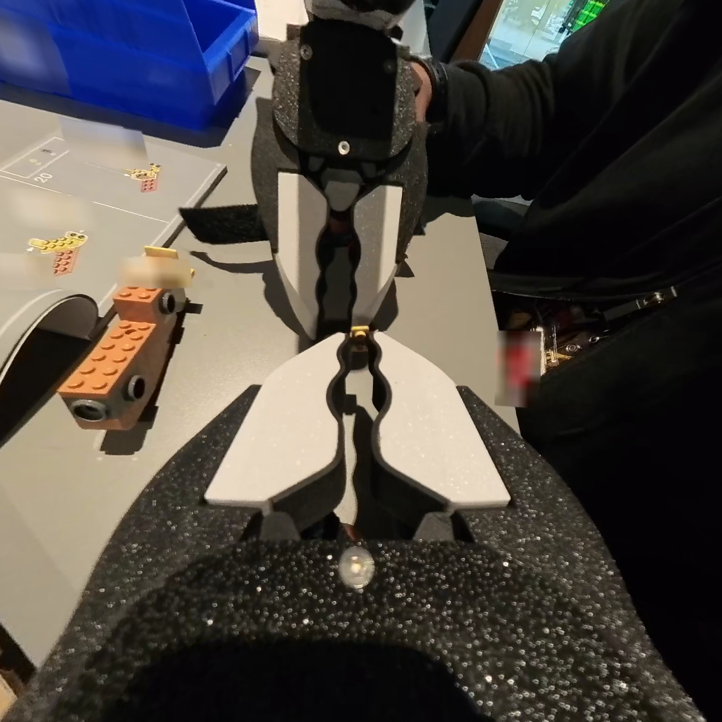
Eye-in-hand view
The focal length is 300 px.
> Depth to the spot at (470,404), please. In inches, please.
Approx. 3.5 inches.
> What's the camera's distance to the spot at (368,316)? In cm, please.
Approx. 19.0 centimeters.
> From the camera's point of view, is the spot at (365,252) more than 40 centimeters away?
No.
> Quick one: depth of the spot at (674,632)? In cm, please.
Approx. 17.6 centimeters.
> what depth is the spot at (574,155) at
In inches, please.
Approx. 10.7 inches.
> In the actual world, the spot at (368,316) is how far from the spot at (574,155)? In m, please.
Approx. 0.259 meters.
